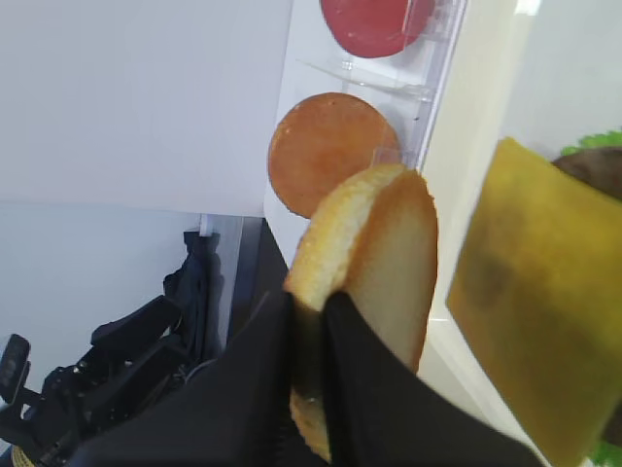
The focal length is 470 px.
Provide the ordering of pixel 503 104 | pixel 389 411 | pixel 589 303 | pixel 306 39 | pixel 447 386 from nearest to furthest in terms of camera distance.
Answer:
pixel 389 411, pixel 589 303, pixel 503 104, pixel 447 386, pixel 306 39

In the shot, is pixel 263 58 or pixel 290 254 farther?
pixel 263 58

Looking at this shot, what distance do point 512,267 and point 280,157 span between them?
0.190m

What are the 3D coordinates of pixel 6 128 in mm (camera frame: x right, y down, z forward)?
(-429, -126, 668)

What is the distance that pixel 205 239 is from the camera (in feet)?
4.539

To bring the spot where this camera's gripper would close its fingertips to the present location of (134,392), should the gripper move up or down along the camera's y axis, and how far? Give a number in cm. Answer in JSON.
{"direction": "down", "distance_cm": 10.4}

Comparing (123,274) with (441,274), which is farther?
(123,274)

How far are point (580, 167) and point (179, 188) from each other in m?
0.688

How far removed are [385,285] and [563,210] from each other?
0.064 m

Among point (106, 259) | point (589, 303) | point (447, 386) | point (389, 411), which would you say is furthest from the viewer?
point (106, 259)

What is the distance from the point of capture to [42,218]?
1332mm

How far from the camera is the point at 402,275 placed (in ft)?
0.512

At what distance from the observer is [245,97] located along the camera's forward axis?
0.750 meters

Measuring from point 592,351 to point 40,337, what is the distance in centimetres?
163.6

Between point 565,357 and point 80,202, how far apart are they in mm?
731

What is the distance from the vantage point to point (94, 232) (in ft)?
4.569

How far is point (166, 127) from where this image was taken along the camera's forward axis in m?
0.730

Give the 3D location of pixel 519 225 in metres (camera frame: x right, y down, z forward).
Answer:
(0.075, 0.002, 0.175)

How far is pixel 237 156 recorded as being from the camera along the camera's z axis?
78.1cm

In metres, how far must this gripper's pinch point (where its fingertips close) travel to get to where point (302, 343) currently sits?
0.009

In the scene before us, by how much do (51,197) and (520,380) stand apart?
72.7 cm

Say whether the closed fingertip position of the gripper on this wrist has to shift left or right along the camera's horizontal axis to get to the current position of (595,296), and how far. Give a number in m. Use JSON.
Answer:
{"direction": "right", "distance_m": 0.083}

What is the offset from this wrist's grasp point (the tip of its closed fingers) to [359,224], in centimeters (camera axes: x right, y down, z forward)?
(1.3, -2.4, 0.3)

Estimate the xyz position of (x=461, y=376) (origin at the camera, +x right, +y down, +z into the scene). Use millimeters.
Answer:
(84, 89, 271)

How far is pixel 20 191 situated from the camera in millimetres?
702

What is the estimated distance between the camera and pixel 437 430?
0.061m

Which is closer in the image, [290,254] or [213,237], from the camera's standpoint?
[290,254]
